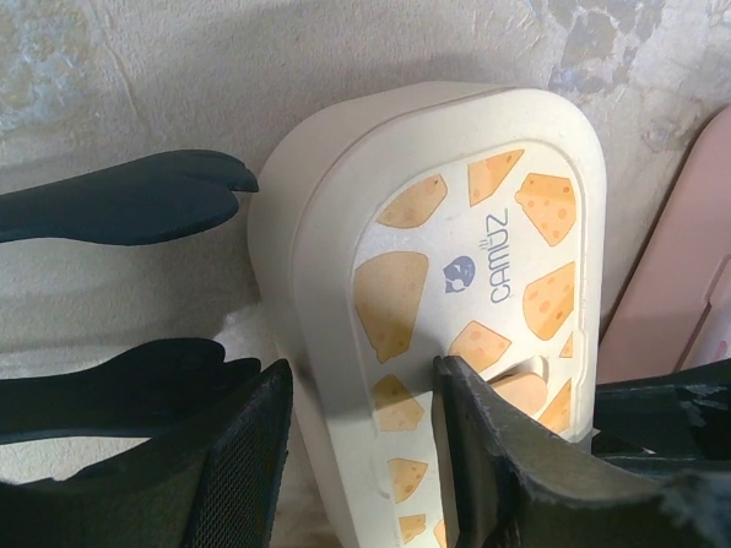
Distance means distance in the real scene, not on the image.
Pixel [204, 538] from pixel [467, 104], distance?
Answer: about 0.102 m
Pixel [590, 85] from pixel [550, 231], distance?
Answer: about 0.095 m
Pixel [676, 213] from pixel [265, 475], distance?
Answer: about 0.234 m
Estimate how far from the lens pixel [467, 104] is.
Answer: about 0.122 m
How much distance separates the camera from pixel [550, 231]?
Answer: about 0.149 m
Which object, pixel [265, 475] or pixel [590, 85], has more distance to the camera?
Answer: pixel [590, 85]
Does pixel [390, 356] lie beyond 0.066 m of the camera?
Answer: yes
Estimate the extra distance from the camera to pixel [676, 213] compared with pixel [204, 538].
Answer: about 0.173 m
